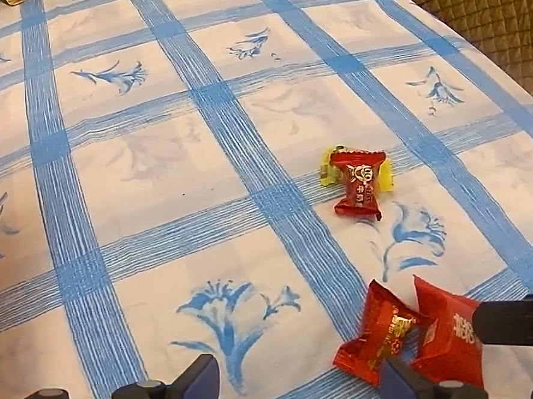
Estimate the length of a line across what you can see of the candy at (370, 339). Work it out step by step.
Real span ~ 4.3 cm
Edges: (346, 371), (400, 300)
Span in pixels = sqrt((400 - 346)**2 + (371 - 300)**2) = 89 px
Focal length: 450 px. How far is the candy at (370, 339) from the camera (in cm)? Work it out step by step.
Distance from the camera = focal length * real span / span in pixels = 450 * 4.3 / 89 = 21.7 cm
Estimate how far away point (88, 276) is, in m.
0.216
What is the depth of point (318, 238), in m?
0.246
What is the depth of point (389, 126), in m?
0.308
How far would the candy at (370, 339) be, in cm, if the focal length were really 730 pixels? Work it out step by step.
Distance from the camera = focal length * real span / span in pixels = 730 * 4.3 / 89 = 35.3 cm
